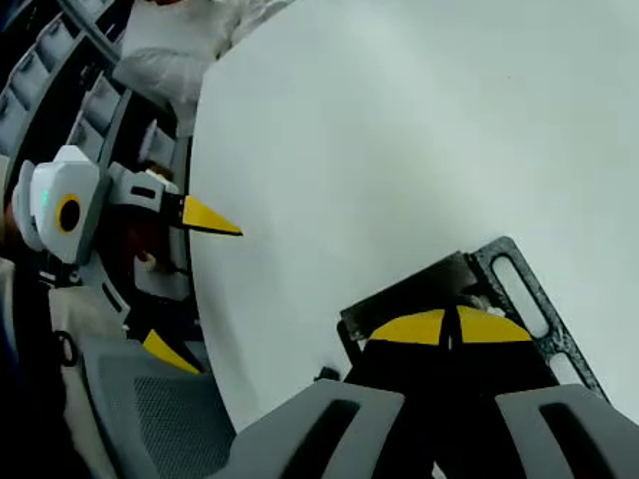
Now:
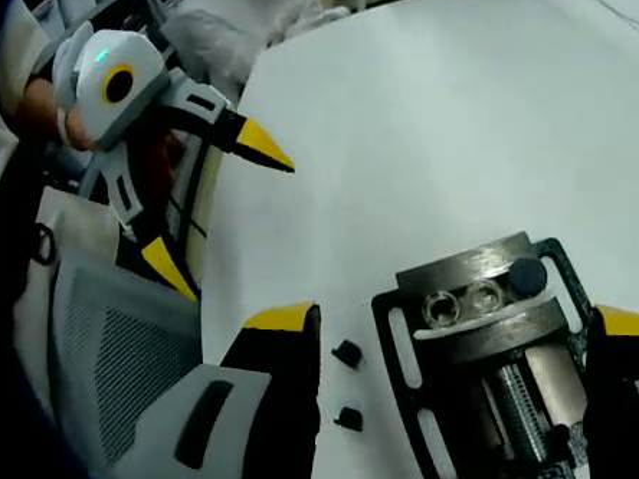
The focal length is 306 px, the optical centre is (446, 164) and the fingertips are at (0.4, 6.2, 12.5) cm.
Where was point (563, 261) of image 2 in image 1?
[517, 259]
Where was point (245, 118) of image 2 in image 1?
[184, 194]
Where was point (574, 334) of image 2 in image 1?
[539, 338]
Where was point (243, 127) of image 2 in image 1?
[185, 206]
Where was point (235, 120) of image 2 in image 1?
[176, 200]
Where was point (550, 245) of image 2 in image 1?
[504, 243]
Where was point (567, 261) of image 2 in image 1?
[522, 258]
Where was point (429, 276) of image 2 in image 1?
[373, 309]
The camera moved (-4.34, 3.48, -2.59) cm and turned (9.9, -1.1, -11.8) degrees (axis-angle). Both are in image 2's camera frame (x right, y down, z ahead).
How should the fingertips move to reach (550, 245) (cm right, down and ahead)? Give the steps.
In image 1: (504, 243)
Lens distortion: small
With the camera's turn undone = (504, 243) rotated by (-9.9, 1.1, 11.8) degrees = (490, 315)
Disparity in y = 315 - 245 = 70 px
Pixels from centre = 315 - 164 = 151 px
Depth = (focal length · move down - pixels from centre · move ahead) / disparity = (306 · 3.48 - 151 · (-2.59)) / 70 = (1064.88 - (-391.09)) / 70 = 1455.97 / 70 = 20.8 cm
Right of the camera ≈ 7.5 cm
Down from the camera ≈ 5.8 cm
Offset = (right, down, depth) - fingertips = (7.5, 5.8, 20.8) - (0.4, 6.2, 12.5) = (7.1, -0.4, 8.3) cm
Would the fingertips close on that exact spot? no
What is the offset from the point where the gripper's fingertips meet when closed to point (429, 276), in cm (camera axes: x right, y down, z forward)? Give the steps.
In image 1: (373, 309)
Lens distortion: too large to triangulate
Estimated depth ≈ 16.0 cm
Right of the camera ≈ -1.0 cm
Down from the camera ≈ 6.2 cm
Offset = (right, down, depth) - fingertips = (-1.0, 6.2, 16.0) - (0.4, 6.2, 12.5) = (-1.4, 0.0, 3.5) cm
Would the fingertips close on that exact spot? no
